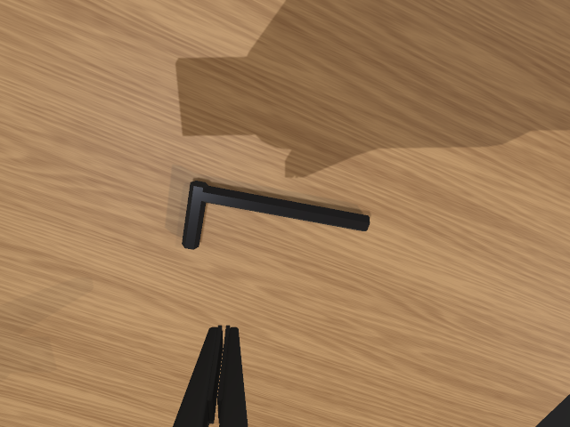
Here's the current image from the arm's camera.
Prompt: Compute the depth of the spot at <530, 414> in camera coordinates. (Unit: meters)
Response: about 0.268 m

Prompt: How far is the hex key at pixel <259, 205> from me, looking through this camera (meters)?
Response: about 0.185 m

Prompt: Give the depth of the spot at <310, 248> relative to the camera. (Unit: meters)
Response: about 0.205 m

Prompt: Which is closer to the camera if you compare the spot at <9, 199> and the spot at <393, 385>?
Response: the spot at <9, 199>

